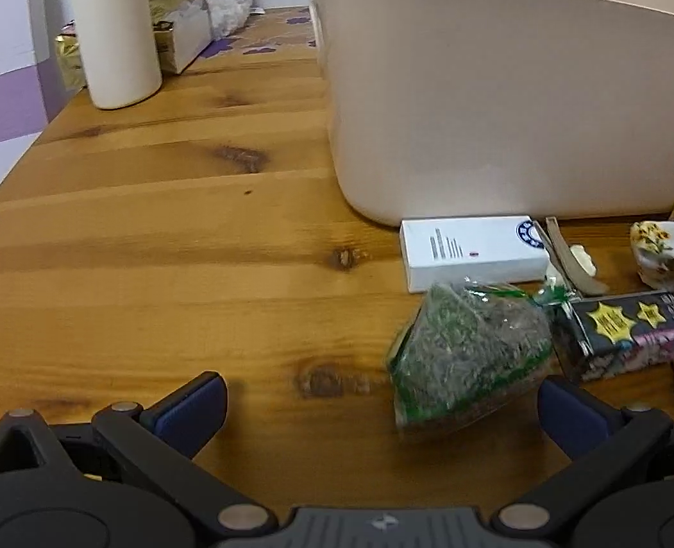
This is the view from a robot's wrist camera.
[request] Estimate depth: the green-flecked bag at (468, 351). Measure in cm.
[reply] 14.0
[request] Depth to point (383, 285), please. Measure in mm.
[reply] 201
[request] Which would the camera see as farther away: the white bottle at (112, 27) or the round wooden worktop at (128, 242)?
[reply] white bottle
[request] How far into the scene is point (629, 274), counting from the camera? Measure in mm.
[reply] 197
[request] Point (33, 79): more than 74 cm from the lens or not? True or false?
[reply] False.
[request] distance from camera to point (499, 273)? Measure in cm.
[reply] 18.8
